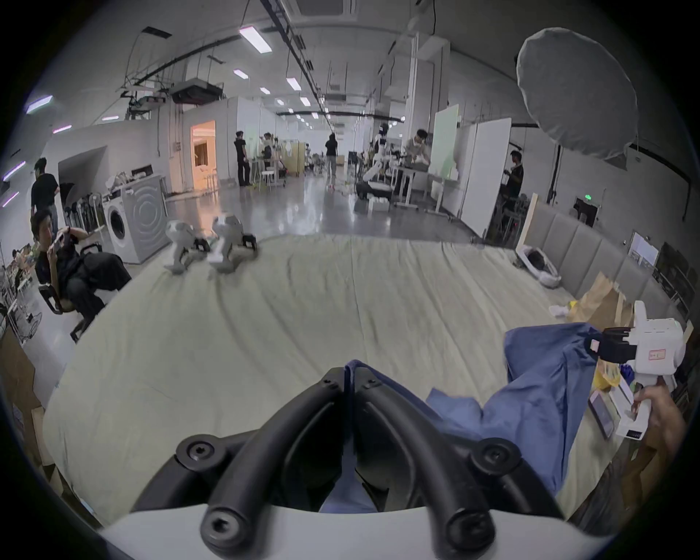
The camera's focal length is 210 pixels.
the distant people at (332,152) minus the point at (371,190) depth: 1.82 m
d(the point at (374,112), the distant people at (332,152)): 2.10 m
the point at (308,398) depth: 0.08 m
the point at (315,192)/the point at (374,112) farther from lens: the point at (374,112)
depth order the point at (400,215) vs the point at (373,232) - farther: the point at (400,215)
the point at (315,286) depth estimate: 0.58 m
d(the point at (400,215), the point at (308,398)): 3.49 m
